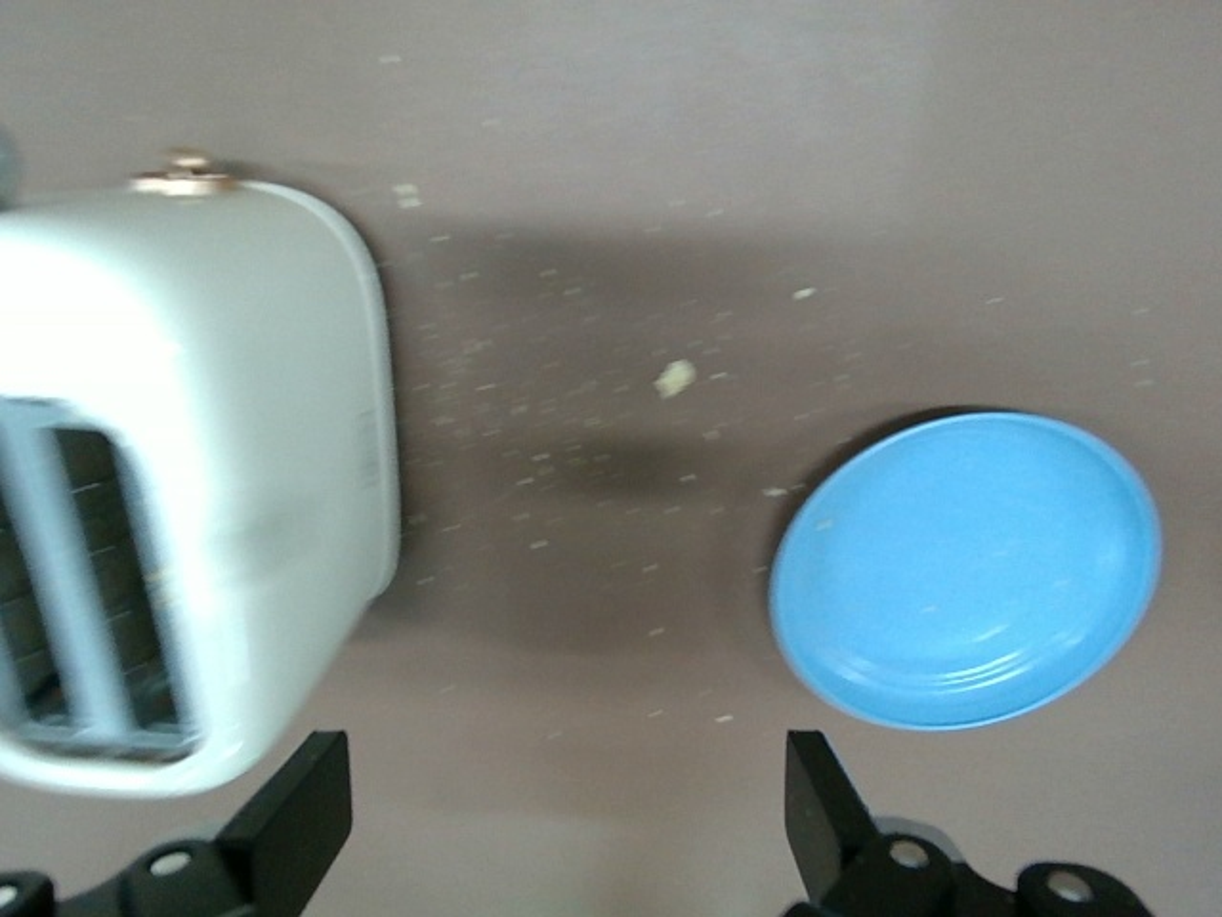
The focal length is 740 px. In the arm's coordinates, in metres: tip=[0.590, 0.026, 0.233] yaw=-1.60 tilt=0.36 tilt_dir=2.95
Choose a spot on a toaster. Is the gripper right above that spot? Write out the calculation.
Toaster: at (191, 478)
Going straight down, the gripper lands at: (622, 388)
Offset right in the image ≈ -0.130 m
Offset up in the image ≈ 0.025 m (measured in the arm's xy plane; from this camera angle, the point appears below the landing spot)
Image right, in the arm's axes = (cos(yaw), sin(yaw)) = (cos(-1.60), sin(-1.60)) = (-0.029, -1.000)
Image up, in the arm's axes = (-sin(yaw), cos(yaw)) = (1.000, -0.029)
Move = offset right * image right + offset up * image up = -0.130 * (-0.029, -1.000) + 0.025 * (1.000, -0.029) = (0.029, 0.129) m
Target = tip + move = (0.590, 0.026) + (0.029, 0.129) = (0.619, 0.155) m
Length of the move = sqrt(0.029^2 + 0.129^2) = 0.132 m
Lined up (within 0.02 m)? 0.132 >= 0.02, so no
